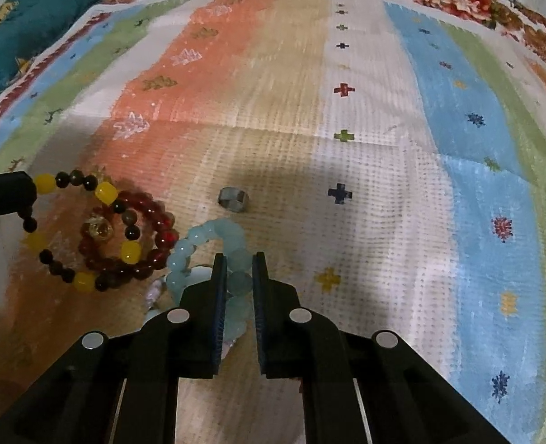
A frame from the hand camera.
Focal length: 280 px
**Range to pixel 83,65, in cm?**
approximately 30.6 centimeters

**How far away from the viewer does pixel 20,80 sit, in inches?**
approximately 12.9 inches

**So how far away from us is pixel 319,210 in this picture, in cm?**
approximately 17.7 centimeters

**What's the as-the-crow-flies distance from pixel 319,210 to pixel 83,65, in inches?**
approximately 16.4 inches

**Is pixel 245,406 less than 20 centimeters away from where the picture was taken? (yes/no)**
yes

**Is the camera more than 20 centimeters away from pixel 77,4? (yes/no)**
yes

